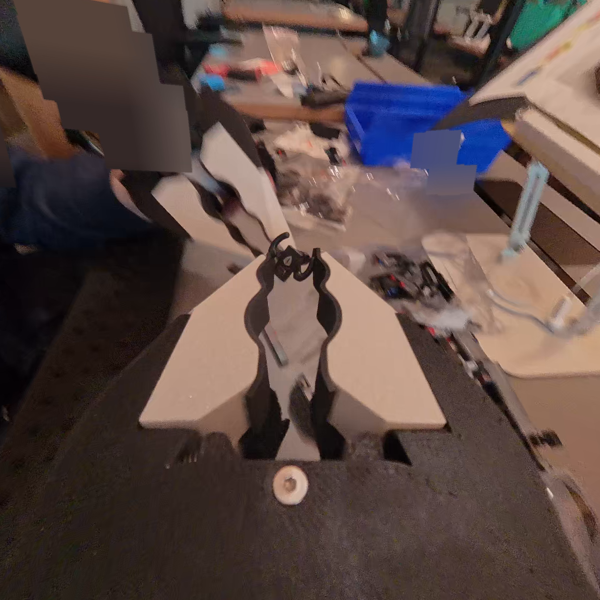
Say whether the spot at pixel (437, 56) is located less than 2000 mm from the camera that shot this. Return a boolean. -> false
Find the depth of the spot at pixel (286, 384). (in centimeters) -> 27.9 cm
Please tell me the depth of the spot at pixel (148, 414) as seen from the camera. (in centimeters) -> 6.5 cm
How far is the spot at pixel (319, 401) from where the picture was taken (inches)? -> 10.1 in
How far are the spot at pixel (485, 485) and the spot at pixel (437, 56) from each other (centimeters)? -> 544.0 cm
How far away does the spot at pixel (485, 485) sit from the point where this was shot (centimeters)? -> 5.6 cm
